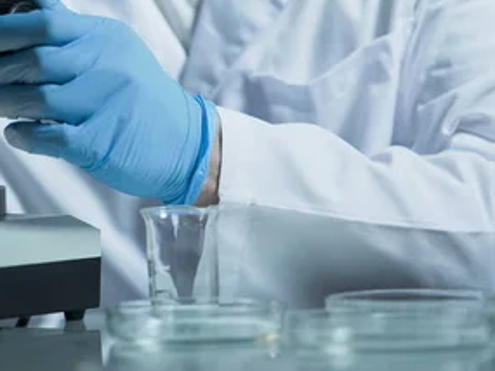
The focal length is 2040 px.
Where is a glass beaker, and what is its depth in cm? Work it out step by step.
Pixel: (181, 253)
Endpoints: (176, 207), (188, 300)
Apparent size = √((188 − 176)² + (300 − 207)²) = 94 px
Physical size ≈ 6.0 cm
Depth = focal length × physical size / apparent size = 2040 × 6.0 / 94 = 130.2 cm
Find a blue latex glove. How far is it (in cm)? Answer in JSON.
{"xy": [94, 97], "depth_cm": 151.3}
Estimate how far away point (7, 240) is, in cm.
130.8
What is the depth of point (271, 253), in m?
1.670
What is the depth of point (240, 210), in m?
1.656
